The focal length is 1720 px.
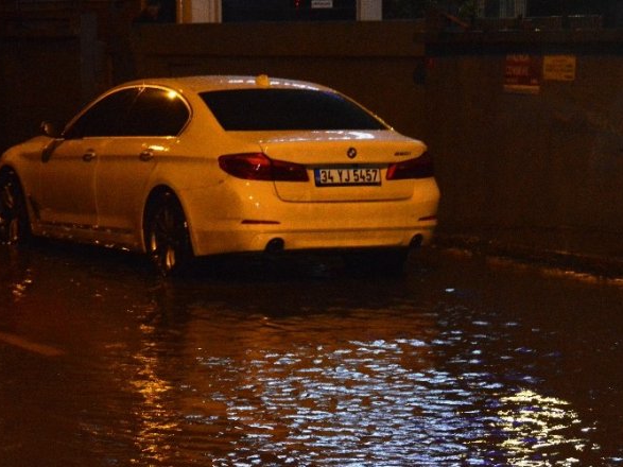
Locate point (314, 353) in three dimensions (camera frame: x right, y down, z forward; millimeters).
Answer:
(17, 648, 9233)

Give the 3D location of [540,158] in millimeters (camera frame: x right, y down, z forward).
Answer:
(2026, -662, 15260)

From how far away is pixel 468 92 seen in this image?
15982 millimetres

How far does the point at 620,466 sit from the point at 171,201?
5.75 metres

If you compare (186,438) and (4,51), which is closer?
(186,438)

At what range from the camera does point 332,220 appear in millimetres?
11504

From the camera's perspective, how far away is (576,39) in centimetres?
1460

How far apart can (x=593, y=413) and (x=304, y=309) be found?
134 inches

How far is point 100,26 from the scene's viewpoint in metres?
22.8

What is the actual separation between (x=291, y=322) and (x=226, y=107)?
2.32 metres

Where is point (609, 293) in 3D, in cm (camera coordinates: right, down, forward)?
(202, 41, 1171)

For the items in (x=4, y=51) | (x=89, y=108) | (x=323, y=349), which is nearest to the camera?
(x=323, y=349)

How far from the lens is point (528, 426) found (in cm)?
747

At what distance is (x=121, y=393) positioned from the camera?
26.6 ft

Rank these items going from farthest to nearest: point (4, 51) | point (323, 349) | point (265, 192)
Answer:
point (4, 51), point (265, 192), point (323, 349)

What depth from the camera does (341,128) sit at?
12085mm

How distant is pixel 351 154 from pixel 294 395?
367cm

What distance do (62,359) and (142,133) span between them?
378cm

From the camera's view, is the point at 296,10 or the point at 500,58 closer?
the point at 500,58

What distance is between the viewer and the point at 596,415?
302 inches

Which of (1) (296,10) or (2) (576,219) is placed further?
(1) (296,10)

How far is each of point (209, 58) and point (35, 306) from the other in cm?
955

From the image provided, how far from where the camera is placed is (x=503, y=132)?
15625mm
